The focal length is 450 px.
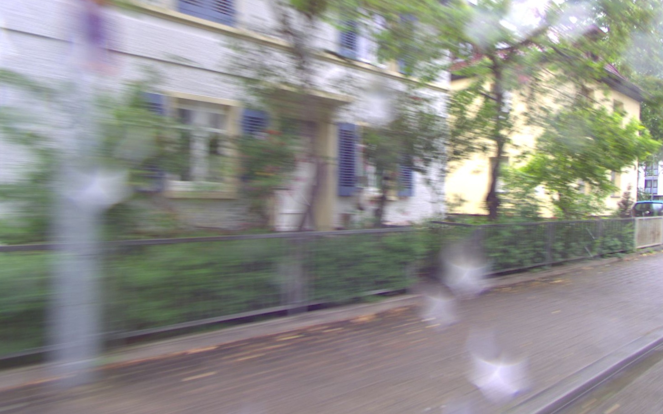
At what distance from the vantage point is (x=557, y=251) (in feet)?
28.3

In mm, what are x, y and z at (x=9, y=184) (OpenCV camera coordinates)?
(-4274, -296, 6266)

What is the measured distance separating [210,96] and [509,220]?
5692 mm

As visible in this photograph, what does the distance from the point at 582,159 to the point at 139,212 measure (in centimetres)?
1010

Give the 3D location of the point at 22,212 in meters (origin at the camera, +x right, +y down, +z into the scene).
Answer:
(-4.00, 0.07, 6.10)

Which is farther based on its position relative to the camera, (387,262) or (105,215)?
(105,215)

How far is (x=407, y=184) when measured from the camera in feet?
37.8

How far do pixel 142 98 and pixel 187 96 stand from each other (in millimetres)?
802

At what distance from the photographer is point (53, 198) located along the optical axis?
622 centimetres

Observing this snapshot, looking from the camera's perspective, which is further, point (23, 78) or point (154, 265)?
point (23, 78)

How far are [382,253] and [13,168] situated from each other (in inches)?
209

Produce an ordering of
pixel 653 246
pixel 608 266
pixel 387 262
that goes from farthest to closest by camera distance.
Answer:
1. pixel 653 246
2. pixel 608 266
3. pixel 387 262

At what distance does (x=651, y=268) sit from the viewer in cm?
919

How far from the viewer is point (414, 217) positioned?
1153 cm

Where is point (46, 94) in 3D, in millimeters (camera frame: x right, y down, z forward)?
(-3876, -1481, 6381)

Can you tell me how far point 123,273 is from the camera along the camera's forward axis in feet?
13.4

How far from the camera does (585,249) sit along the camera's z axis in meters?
9.50

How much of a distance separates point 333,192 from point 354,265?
4693 mm

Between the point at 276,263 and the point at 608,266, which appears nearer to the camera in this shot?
the point at 276,263

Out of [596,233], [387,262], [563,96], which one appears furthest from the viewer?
[563,96]

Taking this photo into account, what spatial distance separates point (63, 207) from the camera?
638cm

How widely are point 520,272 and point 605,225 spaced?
3802 millimetres

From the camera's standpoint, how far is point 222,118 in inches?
341
